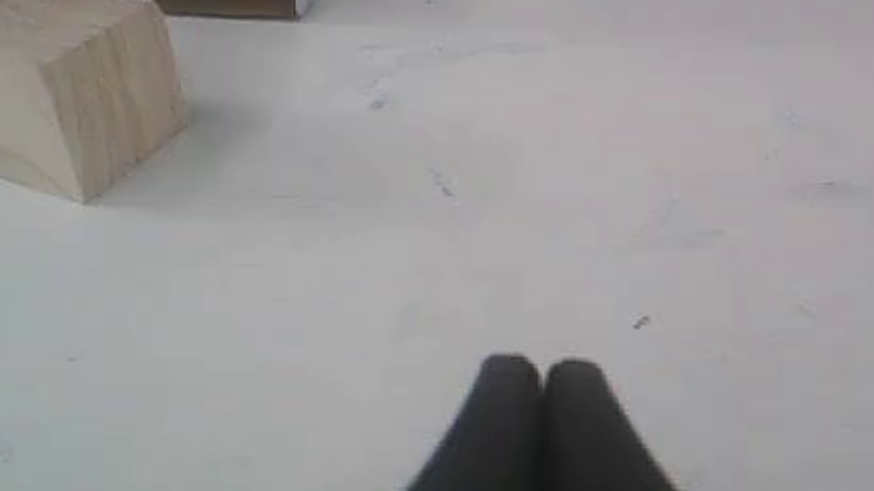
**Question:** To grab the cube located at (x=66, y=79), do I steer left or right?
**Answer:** left

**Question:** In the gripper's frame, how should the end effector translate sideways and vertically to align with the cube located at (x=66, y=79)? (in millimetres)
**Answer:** left by 165 mm, down by 36 mm

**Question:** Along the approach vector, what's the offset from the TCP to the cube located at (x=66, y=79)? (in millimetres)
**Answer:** approximately 260 mm

